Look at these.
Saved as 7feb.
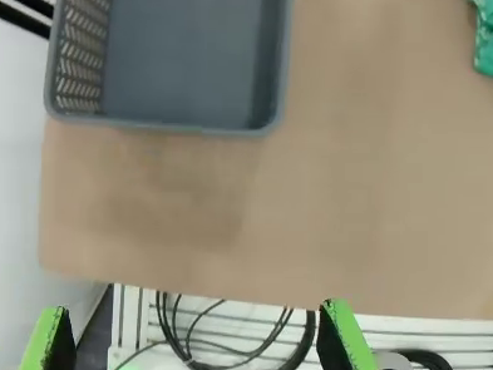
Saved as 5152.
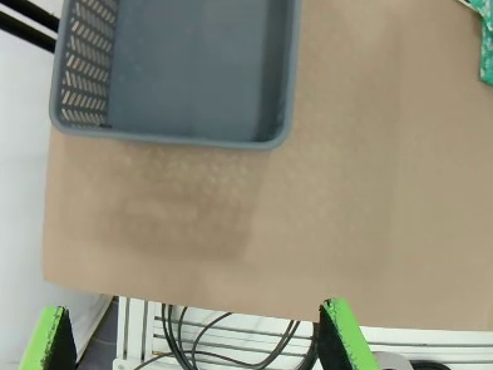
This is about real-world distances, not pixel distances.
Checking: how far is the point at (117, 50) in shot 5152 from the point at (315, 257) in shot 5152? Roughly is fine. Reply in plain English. It's about 0.34 m.
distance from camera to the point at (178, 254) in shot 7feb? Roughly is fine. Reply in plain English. The depth is 0.53 m.
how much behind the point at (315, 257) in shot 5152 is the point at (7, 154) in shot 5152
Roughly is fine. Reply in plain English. That's about 0.33 m.
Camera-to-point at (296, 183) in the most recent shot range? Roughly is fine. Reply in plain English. It's roughly 0.51 m from the lens.
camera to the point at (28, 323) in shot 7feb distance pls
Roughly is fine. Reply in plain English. 1.01 m.
